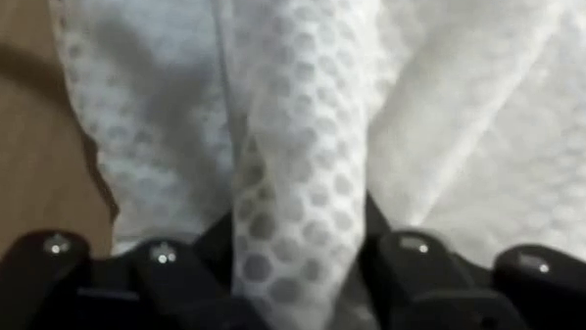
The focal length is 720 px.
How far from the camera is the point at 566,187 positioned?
168mm

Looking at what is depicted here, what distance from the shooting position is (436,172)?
6.23 inches

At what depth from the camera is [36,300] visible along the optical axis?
105 millimetres

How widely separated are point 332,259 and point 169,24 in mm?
60

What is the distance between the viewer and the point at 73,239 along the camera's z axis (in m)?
0.122

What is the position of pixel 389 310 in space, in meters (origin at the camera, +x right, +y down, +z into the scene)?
(0.016, 0.025, 0.128)

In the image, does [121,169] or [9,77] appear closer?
[121,169]

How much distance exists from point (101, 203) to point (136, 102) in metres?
0.045

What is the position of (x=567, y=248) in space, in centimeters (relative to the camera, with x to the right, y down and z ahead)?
(5.7, 1.8, 16.6)

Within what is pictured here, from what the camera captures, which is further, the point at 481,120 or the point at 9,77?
the point at 9,77

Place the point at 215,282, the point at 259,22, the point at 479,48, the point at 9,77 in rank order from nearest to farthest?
the point at 215,282 → the point at 259,22 → the point at 479,48 → the point at 9,77

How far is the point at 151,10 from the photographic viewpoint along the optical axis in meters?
0.150

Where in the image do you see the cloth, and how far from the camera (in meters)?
(302, 90), 0.136 meters

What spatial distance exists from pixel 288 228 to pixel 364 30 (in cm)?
4.7

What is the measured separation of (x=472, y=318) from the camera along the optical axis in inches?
4.13

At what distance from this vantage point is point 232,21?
14.3cm

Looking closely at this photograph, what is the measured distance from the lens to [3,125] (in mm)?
181
